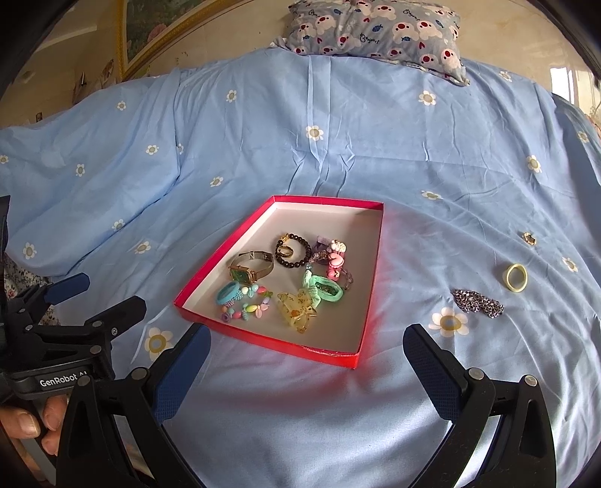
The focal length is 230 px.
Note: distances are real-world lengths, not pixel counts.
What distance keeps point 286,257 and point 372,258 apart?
0.118 metres

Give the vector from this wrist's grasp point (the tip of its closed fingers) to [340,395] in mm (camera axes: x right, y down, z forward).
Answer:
(27, 74, 30)

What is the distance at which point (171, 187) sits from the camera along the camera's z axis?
709mm

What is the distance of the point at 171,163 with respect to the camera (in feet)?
2.300

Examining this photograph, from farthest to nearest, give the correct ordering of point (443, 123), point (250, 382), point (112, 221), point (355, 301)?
point (112, 221)
point (443, 123)
point (355, 301)
point (250, 382)

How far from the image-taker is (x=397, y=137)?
482mm

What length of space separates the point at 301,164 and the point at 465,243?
0.432m

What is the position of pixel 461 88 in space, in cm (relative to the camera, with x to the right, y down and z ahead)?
(41.2, -44.6, 37.7)

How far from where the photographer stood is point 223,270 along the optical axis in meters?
0.314

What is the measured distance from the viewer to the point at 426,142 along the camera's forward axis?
1.492 feet

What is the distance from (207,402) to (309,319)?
5.26 inches

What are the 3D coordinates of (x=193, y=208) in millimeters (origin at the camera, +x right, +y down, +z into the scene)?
(-289, -128, 539)

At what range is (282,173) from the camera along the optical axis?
22.48 inches

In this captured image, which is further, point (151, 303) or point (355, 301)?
point (151, 303)

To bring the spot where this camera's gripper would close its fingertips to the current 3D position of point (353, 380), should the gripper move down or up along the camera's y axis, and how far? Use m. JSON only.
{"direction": "down", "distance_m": 0.066}

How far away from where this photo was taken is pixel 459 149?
419mm

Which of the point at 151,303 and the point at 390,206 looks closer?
the point at 151,303

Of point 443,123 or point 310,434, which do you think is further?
point 443,123

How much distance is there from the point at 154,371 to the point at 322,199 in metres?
0.384

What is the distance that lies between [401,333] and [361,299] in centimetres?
6.1

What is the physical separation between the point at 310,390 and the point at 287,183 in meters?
0.489

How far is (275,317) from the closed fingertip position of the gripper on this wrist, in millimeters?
121

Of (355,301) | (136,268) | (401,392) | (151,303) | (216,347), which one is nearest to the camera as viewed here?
(401,392)

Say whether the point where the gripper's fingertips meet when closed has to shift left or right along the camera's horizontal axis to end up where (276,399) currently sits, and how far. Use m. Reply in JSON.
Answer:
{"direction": "left", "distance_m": 0.025}

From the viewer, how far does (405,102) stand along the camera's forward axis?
0.453 metres

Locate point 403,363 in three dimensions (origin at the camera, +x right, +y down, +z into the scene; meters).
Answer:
(0.085, 0.092, 0.173)

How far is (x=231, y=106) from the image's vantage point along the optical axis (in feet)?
1.939
